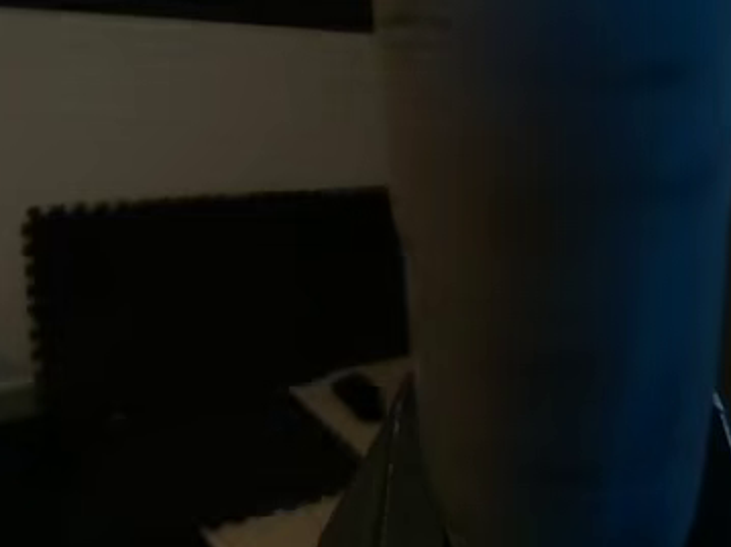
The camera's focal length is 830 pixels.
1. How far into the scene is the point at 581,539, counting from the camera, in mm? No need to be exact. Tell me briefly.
It's 63 mm away.
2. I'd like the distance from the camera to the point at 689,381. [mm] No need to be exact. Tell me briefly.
It's about 62 mm away.
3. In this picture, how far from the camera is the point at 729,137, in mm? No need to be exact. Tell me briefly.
The point at 729,137 sits about 59 mm away.
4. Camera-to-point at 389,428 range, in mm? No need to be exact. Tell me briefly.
Estimated at 83 mm.
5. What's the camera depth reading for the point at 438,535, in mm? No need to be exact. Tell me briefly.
The depth is 72 mm.
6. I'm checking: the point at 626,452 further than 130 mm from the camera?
No.
